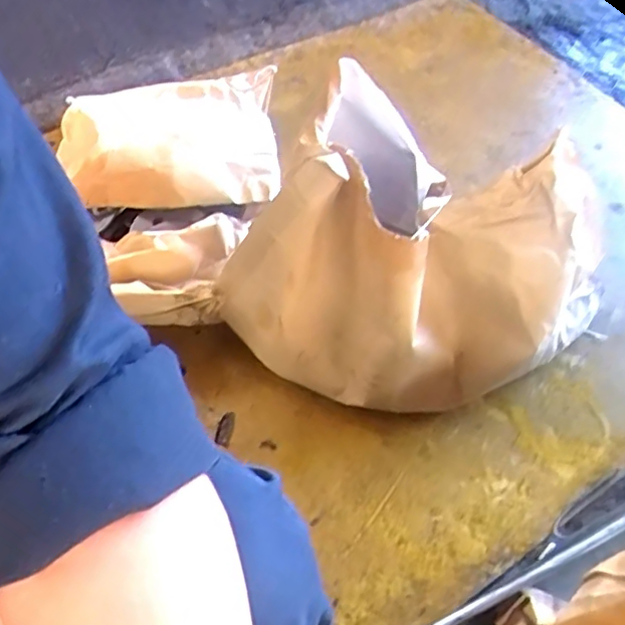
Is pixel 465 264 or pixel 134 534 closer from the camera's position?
pixel 134 534

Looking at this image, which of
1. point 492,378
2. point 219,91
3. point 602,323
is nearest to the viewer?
point 492,378

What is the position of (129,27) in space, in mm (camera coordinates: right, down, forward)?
(-408, -634, 1364)

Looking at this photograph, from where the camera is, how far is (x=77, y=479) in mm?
205

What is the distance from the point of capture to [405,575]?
703mm

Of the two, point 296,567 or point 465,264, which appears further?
point 465,264

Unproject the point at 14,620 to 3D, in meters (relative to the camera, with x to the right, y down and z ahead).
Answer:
(-0.103, 0.106, 0.212)

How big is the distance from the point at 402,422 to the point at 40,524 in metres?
0.648

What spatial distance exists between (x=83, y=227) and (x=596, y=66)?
1239 millimetres

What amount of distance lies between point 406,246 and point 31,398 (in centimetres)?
46.2

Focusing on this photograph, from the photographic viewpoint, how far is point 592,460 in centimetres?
77.8

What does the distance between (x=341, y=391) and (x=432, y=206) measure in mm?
255

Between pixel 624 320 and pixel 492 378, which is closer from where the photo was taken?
pixel 492 378

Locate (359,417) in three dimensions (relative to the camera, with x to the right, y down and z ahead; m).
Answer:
(0.062, 0.140, 0.815)

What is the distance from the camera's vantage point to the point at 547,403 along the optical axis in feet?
2.701

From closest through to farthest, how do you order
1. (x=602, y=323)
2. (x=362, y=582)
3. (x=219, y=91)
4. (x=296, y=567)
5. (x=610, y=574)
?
(x=296, y=567)
(x=610, y=574)
(x=362, y=582)
(x=602, y=323)
(x=219, y=91)

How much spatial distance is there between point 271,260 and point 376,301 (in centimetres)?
13.9

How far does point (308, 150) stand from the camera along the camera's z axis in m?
0.696

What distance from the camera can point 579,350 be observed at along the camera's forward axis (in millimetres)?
860

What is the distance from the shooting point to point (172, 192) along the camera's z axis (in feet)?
3.104

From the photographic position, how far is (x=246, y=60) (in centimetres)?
134.6

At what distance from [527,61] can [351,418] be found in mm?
834

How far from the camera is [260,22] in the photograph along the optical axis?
55.29 inches
